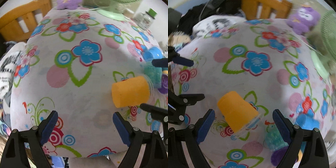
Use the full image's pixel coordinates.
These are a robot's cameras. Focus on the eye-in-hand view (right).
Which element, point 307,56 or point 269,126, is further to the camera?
point 307,56

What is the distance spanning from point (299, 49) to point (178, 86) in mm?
493

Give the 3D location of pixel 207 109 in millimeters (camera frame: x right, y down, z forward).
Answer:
(-117, 66, 176)

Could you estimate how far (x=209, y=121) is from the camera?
85mm

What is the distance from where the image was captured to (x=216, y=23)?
0.356 metres

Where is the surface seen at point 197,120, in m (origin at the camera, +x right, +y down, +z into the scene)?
(-0.147, 0.099, 0.161)

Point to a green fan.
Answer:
(332, 42)

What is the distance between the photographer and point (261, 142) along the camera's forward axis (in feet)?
0.578

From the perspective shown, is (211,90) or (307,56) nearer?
(211,90)

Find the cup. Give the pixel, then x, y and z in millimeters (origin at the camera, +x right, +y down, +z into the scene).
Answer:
(237,112), at (-24, 49, 131)

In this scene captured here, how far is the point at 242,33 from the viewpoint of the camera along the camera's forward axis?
260 mm

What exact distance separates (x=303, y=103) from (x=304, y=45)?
11.93 inches

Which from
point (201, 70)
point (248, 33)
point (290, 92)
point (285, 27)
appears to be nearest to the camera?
point (201, 70)

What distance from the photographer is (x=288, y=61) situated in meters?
0.258

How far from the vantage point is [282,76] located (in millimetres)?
237

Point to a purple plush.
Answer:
(303, 17)

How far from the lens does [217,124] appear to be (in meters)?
0.171

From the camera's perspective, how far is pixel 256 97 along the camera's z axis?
20.7 centimetres

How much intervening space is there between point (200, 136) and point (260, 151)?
19.7 cm

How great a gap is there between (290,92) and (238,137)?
0.651 feet
